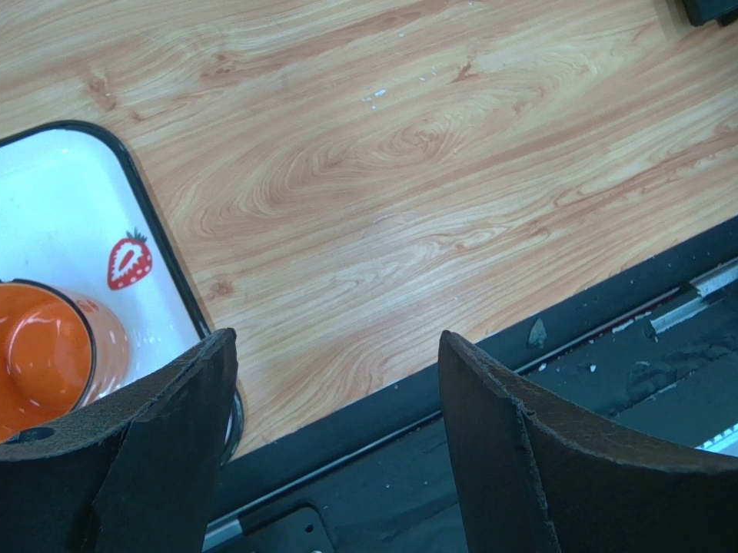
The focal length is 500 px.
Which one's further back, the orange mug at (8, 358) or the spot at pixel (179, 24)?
The farther one is the spot at pixel (179, 24).
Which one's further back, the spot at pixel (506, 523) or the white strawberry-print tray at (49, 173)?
The farther one is the white strawberry-print tray at (49, 173).
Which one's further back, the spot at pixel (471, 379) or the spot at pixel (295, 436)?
The farther one is the spot at pixel (295, 436).
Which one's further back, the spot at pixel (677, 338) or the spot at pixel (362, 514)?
The farther one is the spot at pixel (677, 338).
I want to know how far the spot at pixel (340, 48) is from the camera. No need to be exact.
0.40 m or so.
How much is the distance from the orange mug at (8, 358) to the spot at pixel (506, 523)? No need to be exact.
Roughly 0.34 m.
